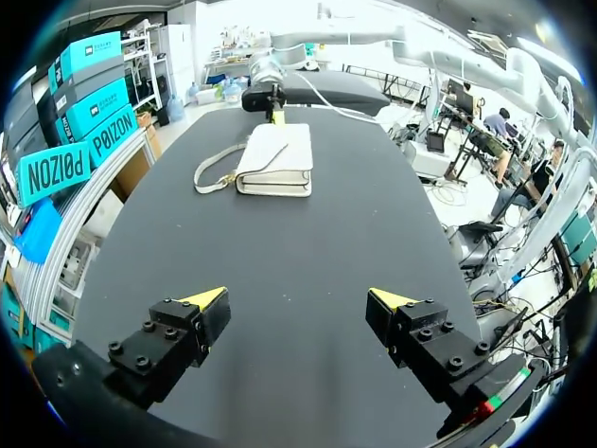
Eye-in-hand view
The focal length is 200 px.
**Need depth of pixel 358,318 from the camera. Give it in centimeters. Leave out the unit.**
22.6

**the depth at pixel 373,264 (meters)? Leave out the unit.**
0.277

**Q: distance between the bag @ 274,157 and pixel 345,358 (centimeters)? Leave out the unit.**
32.7

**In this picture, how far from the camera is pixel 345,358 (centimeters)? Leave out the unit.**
19.3

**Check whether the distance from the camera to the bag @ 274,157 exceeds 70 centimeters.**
No.

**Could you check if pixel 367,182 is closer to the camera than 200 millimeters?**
No.

